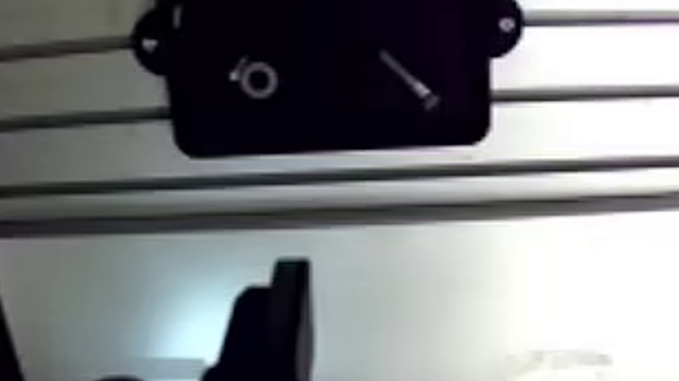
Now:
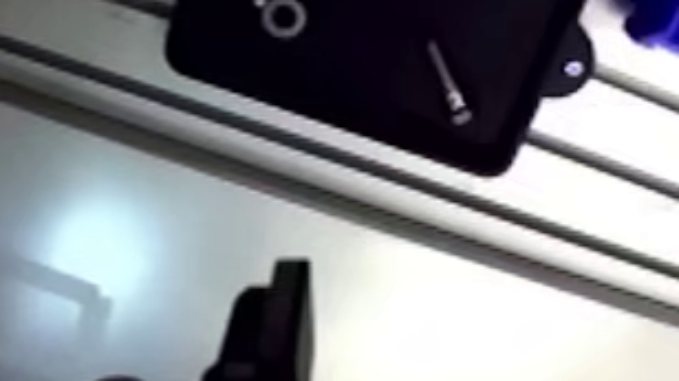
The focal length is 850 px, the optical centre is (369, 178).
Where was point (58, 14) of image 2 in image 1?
[86, 149]
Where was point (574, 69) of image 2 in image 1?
[507, 25]
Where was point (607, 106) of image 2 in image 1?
[556, 43]
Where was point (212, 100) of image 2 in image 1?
[233, 169]
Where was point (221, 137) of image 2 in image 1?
[253, 197]
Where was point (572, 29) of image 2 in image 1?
out of view
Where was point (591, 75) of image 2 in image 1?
[525, 24]
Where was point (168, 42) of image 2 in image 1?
[178, 137]
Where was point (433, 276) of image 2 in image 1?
[471, 245]
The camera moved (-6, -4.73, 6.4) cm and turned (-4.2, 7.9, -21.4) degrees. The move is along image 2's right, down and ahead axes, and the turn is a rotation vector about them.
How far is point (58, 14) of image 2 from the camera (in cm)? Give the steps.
In image 1: (86, 149)
Lens distortion: too large to triangulate
Estimated depth ≈ 45.5 cm
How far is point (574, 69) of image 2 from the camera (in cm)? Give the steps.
In image 1: (507, 25)
Lens distortion: small
Corrected for the turn = (507, 25) rotated by (4.2, -7.9, 21.4) degrees = (450, 4)
Parallax in x = 450 − 574 = -124 px
Pixels from centre = 450 − 369 = 81 px
Depth = (focal length × move right − pixels from centre × move ahead) ÷ parallax = (850 × (-6) − 81 × 6.4) ÷ (-124) = (-5100 − 518.4) ÷ (-124) = -5618.4 ÷ (-124) = 45.3 cm
